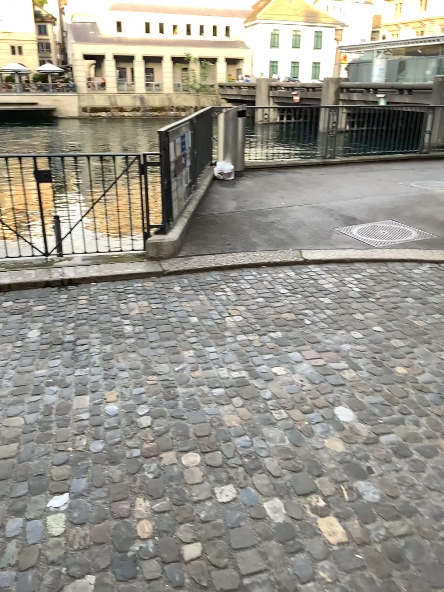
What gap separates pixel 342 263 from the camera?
4859 mm

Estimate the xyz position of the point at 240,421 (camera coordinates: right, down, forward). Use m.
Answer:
(0.09, 0.63, 2.47)

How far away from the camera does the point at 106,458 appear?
2.23 metres

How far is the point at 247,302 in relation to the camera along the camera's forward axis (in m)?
3.96

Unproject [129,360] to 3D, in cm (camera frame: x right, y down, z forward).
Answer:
(-58, 41, 308)

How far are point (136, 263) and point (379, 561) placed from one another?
3.67m

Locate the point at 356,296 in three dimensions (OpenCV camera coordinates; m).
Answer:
(1.09, 0.01, 4.05)

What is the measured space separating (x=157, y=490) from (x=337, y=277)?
295 cm

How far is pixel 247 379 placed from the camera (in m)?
2.85

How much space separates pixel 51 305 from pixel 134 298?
26.0 inches

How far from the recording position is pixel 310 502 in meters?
1.95

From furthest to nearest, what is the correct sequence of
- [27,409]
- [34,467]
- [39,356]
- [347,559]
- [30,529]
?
[39,356] → [27,409] → [34,467] → [30,529] → [347,559]

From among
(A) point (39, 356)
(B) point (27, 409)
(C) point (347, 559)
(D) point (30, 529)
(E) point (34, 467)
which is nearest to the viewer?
(C) point (347, 559)

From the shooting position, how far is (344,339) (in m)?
3.30

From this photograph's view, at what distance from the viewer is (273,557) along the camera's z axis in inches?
67.2

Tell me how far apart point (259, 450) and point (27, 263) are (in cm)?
340

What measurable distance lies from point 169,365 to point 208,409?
54 cm

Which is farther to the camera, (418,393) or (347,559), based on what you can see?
(418,393)

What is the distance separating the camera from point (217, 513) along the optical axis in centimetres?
190

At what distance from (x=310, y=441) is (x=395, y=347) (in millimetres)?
1188

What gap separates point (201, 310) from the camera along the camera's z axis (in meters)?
3.85

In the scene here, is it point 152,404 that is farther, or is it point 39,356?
point 39,356

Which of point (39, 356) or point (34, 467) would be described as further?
point (39, 356)
